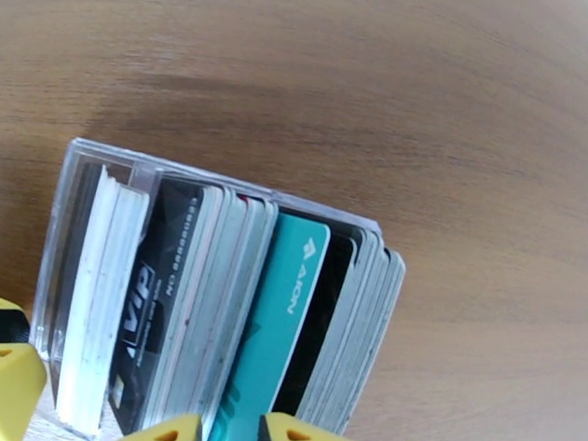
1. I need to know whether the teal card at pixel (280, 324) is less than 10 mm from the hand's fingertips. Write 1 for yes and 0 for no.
0
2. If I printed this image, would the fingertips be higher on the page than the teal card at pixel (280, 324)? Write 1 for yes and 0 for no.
0
